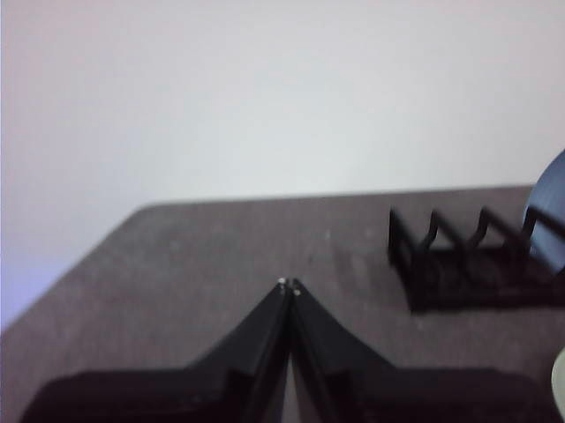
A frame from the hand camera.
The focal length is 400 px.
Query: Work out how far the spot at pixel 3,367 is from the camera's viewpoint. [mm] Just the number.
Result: 412
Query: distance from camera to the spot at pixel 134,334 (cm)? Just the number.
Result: 44.8
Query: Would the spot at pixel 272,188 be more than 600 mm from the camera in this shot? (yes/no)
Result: Yes
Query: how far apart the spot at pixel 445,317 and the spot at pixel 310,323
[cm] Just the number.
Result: 38.6
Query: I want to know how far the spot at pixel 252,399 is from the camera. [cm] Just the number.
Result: 7.4
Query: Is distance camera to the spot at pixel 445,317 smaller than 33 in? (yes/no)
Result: Yes
